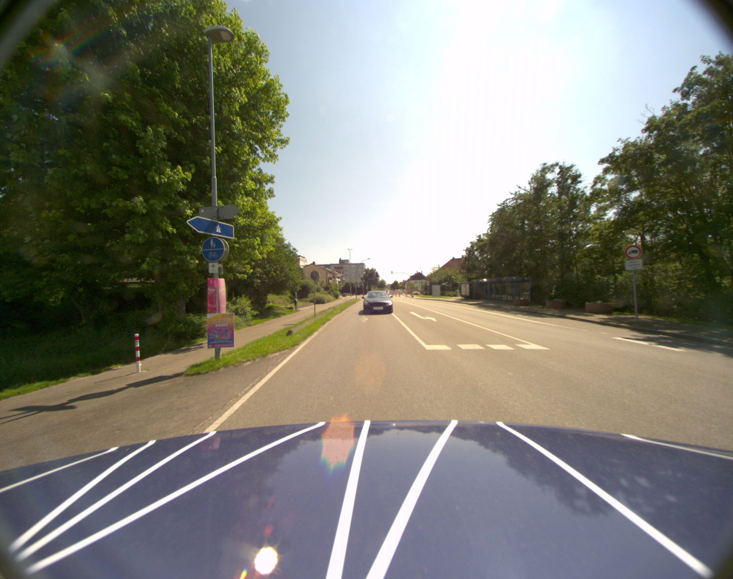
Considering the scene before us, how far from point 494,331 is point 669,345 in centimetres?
481

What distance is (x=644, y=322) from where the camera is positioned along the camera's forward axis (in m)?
11.7

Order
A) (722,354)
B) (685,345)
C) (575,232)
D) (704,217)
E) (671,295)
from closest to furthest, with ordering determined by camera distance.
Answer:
(722,354)
(685,345)
(704,217)
(671,295)
(575,232)

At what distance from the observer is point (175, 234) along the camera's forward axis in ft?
29.0

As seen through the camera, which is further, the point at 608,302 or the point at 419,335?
the point at 608,302

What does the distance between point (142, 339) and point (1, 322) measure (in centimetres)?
852

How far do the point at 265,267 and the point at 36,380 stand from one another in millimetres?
14017

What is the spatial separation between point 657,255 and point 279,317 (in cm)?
2206

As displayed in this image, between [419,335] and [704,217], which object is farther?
[704,217]

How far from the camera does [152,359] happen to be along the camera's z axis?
894 centimetres

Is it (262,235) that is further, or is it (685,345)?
(262,235)

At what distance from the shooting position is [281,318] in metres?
19.5

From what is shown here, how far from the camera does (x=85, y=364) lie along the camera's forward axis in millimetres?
7385

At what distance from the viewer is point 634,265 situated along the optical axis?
35.4 ft

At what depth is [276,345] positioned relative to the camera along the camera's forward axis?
7.82m

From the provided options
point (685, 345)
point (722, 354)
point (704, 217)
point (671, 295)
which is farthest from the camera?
point (671, 295)

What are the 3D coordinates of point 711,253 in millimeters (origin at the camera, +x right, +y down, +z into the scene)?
(16636, -1873, 12449)

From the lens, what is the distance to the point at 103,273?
410 inches

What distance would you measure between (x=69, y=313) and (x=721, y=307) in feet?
98.7

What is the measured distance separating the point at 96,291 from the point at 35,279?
5.55 feet

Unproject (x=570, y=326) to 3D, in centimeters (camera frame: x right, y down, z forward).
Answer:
(901, 154, 1146)

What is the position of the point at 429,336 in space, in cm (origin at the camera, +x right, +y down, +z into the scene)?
(208, 151, 878)

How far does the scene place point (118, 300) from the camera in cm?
1799
